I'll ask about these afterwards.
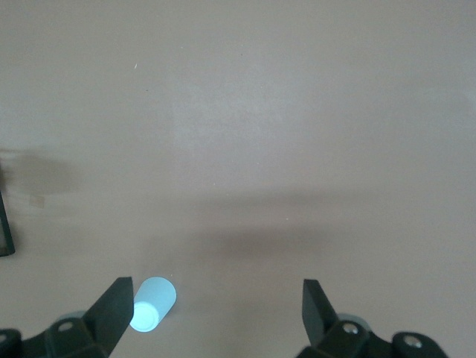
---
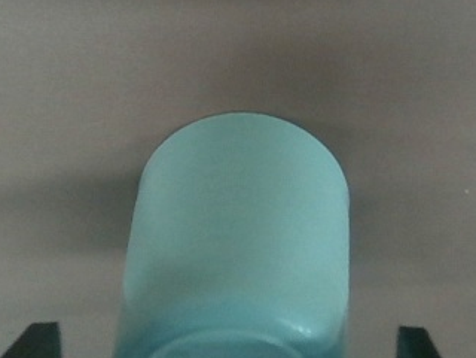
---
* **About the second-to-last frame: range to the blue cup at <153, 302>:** 20 inches
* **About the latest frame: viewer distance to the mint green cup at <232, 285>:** 5 inches
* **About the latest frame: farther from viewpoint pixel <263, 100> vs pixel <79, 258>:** pixel <79, 258>
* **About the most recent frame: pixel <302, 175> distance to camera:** 7 inches
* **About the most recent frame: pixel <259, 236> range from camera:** 6 inches
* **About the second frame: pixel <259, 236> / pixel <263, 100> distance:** 2 inches
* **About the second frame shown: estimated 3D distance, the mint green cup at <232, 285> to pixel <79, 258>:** 4 inches
